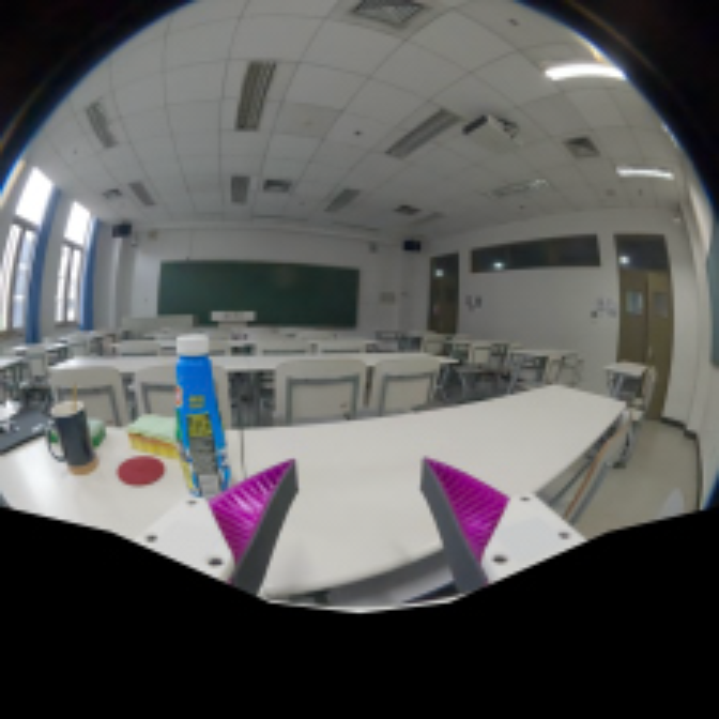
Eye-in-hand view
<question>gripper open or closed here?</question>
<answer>The gripper is open.</answer>
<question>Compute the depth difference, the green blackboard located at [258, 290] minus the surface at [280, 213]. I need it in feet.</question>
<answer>2.6</answer>
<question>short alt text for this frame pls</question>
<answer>Classroom desk seen from a gripper camera</answer>
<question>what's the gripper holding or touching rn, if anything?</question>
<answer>Nothing</answer>
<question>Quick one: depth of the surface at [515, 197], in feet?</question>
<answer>11.0</answer>
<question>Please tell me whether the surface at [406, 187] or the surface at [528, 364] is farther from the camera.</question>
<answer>surface at [406, 187]</answer>
